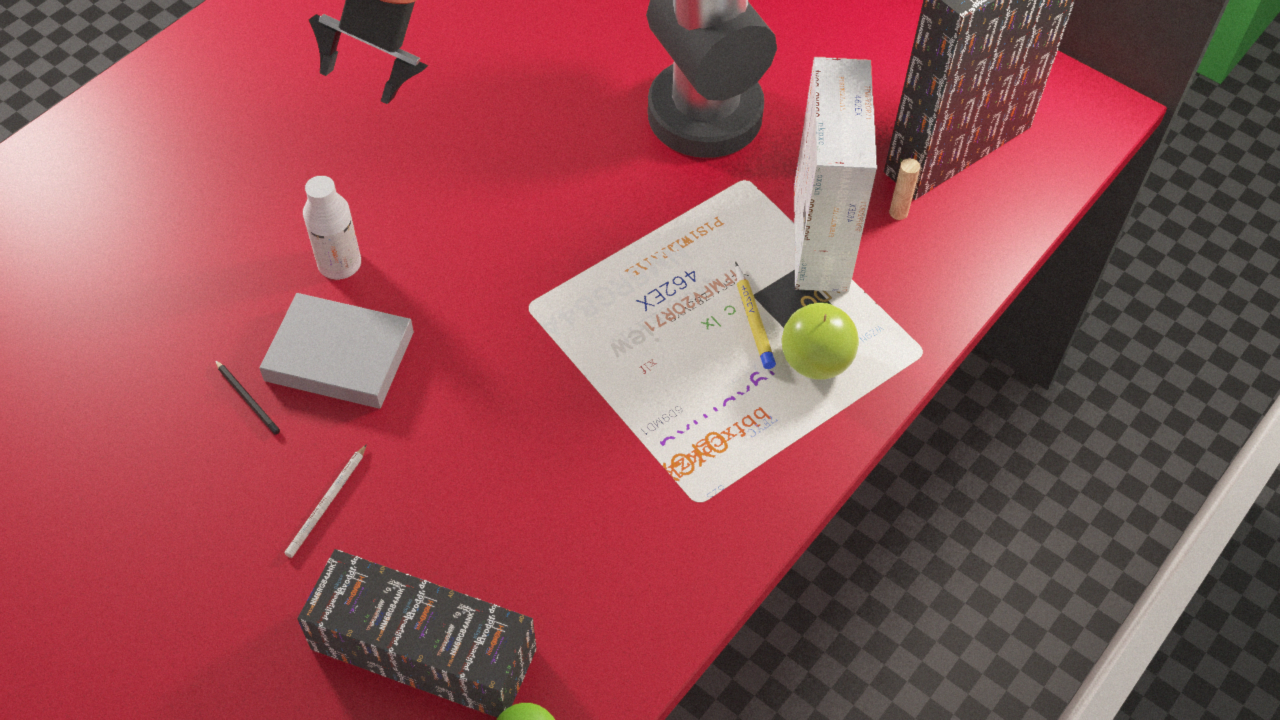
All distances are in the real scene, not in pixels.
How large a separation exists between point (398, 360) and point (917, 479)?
0.959 m

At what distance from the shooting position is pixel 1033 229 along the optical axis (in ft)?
5.425

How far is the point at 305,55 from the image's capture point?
5.883 ft

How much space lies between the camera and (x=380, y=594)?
1313 millimetres

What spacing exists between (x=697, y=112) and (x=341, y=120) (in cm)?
42.7

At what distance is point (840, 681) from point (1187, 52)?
0.938 m

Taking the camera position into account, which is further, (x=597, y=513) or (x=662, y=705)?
(x=597, y=513)

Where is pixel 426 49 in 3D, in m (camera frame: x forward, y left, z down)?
(1.802, 0.266, -0.386)

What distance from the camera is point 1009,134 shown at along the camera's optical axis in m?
1.714

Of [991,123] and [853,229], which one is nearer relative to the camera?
[853,229]

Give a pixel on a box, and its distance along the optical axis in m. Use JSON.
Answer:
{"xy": [418, 633], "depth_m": 1.292}

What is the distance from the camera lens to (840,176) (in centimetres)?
144.2

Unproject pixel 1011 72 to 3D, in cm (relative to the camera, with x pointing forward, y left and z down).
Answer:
(160.0, -41.1, -31.8)

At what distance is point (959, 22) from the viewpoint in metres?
1.450

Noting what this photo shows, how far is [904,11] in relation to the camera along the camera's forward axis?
6.073 feet

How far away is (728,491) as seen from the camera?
1.459m

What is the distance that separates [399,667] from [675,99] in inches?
29.50

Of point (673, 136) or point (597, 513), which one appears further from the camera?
point (673, 136)

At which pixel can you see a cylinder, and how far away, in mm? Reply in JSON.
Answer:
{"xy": [904, 189], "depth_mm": 1616}
